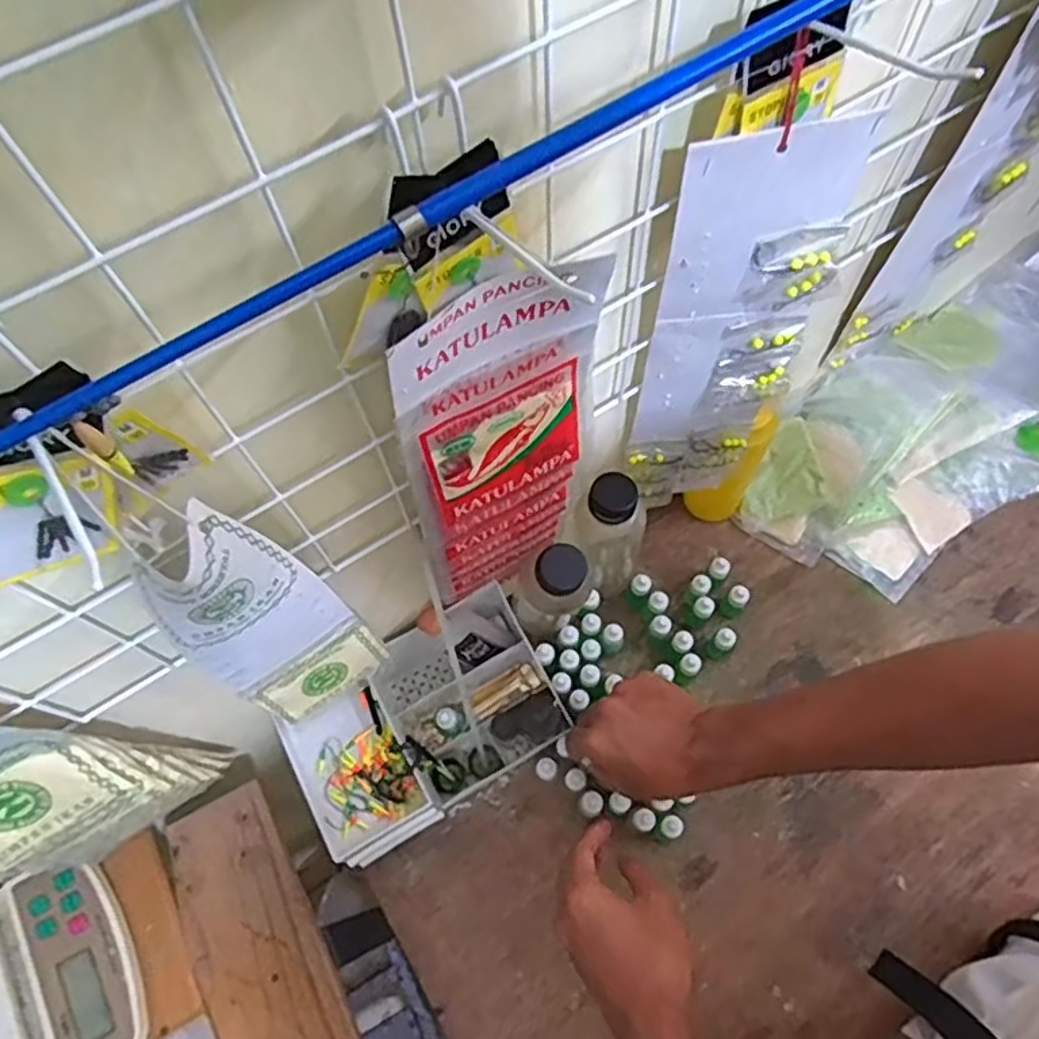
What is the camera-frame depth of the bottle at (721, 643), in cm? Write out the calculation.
Edges: (705, 643), (737, 643)
Actual span parallel to the image plane ≈ 3.0 cm
Apparent span = 737 − 705 = 32 px
Focal length ≈ 760 px
Depth = focal length × actual span / apparent span = 760 × 3.0 / 32 = 71.2 cm
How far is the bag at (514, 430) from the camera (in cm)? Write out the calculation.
Edges: (501, 275), (501, 579)
Actual span parallel to the image plane ≈ 19.6 cm
Apparent span = 579 − 275 = 304 px
Depth = focal length × actual span / apparent span = 760 × 19.6 / 304 = 49.0 cm
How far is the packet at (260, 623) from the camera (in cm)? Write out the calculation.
Edges: (180, 517), (372, 674)
Actual span parallel to the image plane ≈ 15.7 cm
Apparent span = √((372 − 180)² + (674 − 517)²) = 248 px
Depth = focal length × actual span / apparent span = 760 × 15.7 / 248 = 48.1 cm
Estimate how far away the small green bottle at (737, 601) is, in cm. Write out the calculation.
Edges: (746, 586), (724, 616)
Actual span parallel to the image plane ≈ 3.7 cm
Apparent span = √((746 − 724)² + (616 − 586)²) = 37 px
Depth = focal length × actual span / apparent span = 760 × 3.7 / 37 = 76.0 cm
